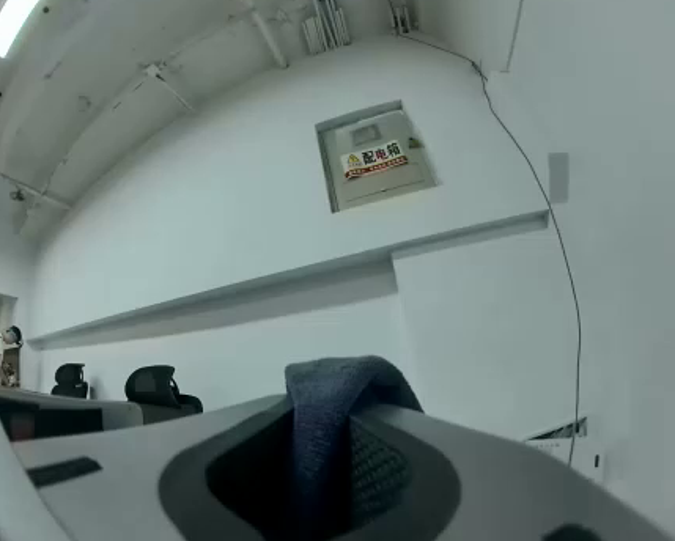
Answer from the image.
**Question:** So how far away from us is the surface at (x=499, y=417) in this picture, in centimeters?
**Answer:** 69.1 centimeters

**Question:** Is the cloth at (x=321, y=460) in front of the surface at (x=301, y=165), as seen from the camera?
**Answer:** yes

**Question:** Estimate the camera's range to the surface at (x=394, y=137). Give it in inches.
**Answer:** 41.3 inches

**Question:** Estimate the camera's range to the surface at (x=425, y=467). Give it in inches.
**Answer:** 1.9 inches

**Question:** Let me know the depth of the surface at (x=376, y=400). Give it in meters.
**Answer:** 0.095 meters

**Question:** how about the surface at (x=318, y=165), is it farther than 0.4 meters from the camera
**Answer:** yes

